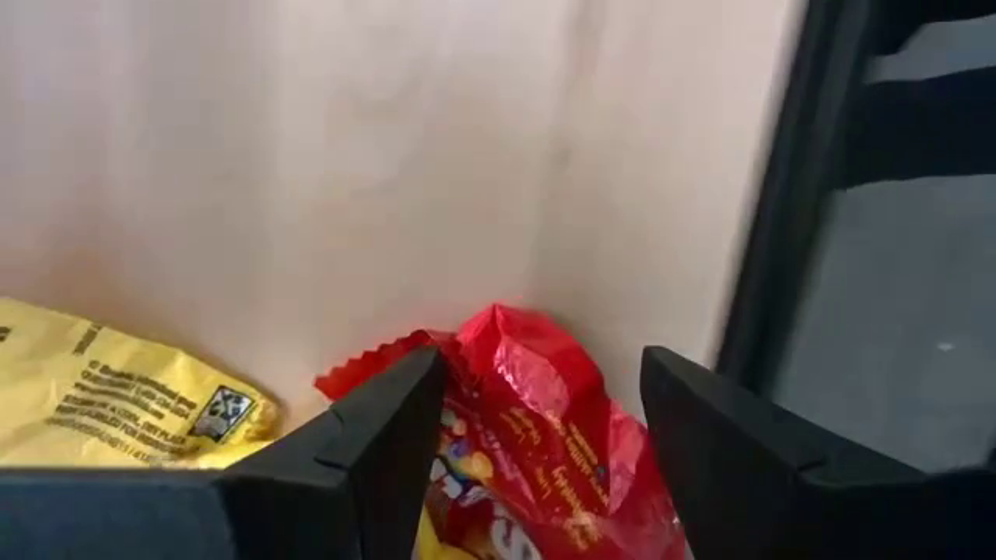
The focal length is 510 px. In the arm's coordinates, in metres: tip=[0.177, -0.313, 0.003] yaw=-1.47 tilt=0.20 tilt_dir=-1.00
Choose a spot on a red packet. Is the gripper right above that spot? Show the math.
Red packet: pixel (536, 420)
Where the gripper would land: (547, 372)
Error right in the picture: about -0.005 m
Error up in the picture: about -0.007 m
Picture right, in the arm's axes = (cos(yaw), sin(yaw)) = (cos(-1.47), sin(-1.47)) = (0.101, -0.995)
Picture up, in the arm's axes = (-sin(yaw), cos(yaw)) = (0.995, 0.101)
Move = error right * picture right + error up * picture up = -0.005 * (0.101, -0.995) + (-0.007) * (0.995, 0.101) = (-0.007, 0.004) m
New position = tip + move = (0.177, -0.313) + (-0.007, 0.004) = (0.170, -0.309) m
Distance to move = sqrt((-0.007)^2 + 0.004^2) = 0.008 m
Lined up (within 0.02 m)? 0.008 < 0.02, so yes
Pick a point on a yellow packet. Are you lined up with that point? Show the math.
Yellow packet: pixel (108, 406)
Where the gripper would land: (547, 372)
Error right in the picture: about -0.090 m
Error up in the picture: about -0.002 m
Picture right, in the arm's axes = (cos(yaw), sin(yaw)) = (cos(-1.47), sin(-1.47)) = (0.101, -0.995)
Picture up, in the arm's axes = (-sin(yaw), cos(yaw)) = (0.995, 0.101)
Move = error right * picture right + error up * picture up = -0.090 * (0.101, -0.995) + (-0.002) * (0.995, 0.101) = (-0.011, 0.089) m
New position = tip + move = (0.177, -0.313) + (-0.011, 0.089) = (0.166, -0.224) m
Distance to move = sqrt((-0.011)^2 + 0.089^2) = 0.090 m
Lined up (within 0.02 m)? 0.090 >= 0.02, so no
